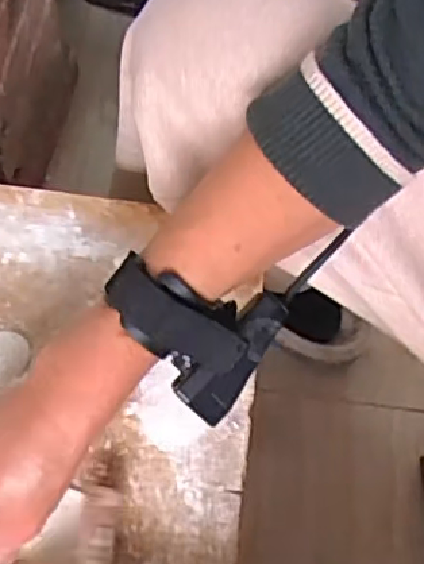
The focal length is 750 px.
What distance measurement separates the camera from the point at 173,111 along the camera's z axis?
1.341ft

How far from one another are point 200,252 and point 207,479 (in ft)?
0.547

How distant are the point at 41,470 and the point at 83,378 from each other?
46mm

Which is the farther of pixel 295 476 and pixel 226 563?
pixel 295 476

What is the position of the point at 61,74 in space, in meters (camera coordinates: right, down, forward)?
(-0.181, -0.249, 0.878)

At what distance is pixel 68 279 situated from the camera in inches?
19.73

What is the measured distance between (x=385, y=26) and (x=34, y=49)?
21.76 inches

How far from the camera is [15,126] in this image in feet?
2.505

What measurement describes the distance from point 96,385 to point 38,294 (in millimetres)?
153

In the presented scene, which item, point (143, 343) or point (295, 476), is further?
point (295, 476)

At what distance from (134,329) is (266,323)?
69 mm

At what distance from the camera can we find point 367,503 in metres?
0.768

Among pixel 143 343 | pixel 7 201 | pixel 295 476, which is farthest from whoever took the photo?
pixel 295 476

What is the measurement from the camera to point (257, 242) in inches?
14.13

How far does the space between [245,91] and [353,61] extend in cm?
7.8

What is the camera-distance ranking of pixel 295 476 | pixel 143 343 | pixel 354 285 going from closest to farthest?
pixel 143 343
pixel 354 285
pixel 295 476

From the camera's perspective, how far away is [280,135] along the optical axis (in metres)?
0.343

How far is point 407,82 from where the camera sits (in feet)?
1.024

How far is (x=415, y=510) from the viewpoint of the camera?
2.497 ft

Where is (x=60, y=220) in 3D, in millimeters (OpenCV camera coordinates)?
(-104, -44, 516)

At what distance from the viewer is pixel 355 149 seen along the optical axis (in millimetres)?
339

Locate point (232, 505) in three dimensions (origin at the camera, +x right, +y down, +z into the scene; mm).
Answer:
(12, 127, 459)

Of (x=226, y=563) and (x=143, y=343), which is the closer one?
(x=143, y=343)
